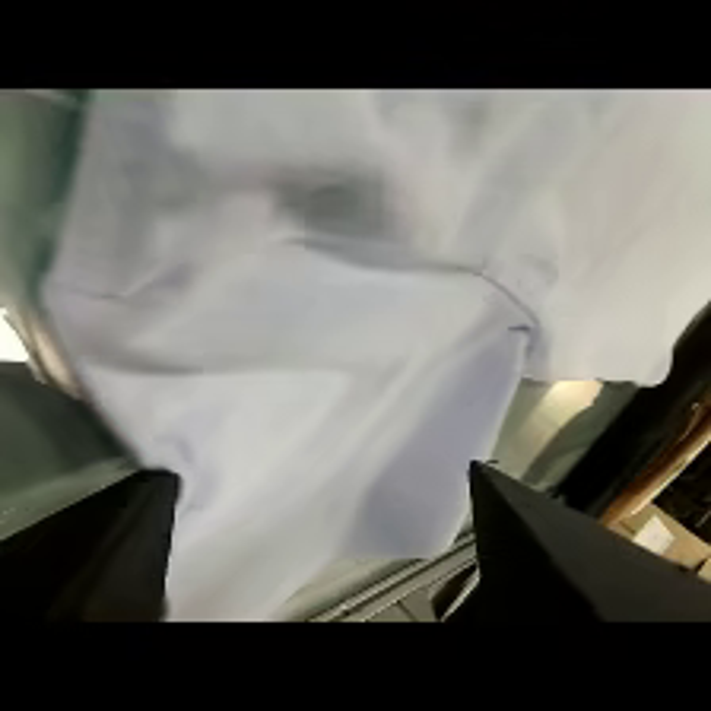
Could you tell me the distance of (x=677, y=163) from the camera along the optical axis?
11.51 inches

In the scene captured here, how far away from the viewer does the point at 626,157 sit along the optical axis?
0.255 meters

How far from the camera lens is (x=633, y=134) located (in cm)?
24.8
